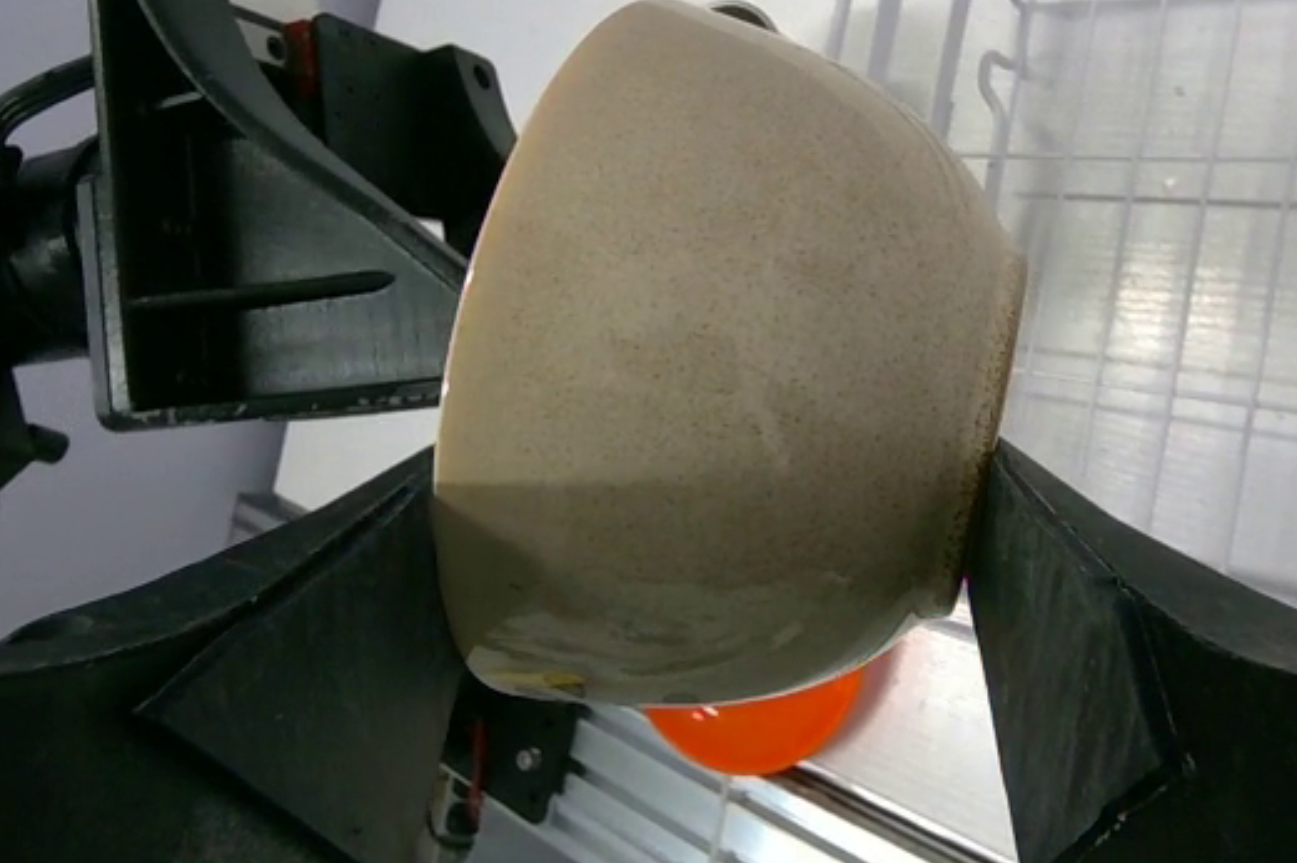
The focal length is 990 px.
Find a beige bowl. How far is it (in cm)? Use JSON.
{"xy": [734, 327], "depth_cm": 11.5}
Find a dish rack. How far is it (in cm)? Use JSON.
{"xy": [1223, 56], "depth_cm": 39.0}
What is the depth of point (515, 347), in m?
0.112
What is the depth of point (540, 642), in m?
0.123
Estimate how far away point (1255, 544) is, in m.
0.359
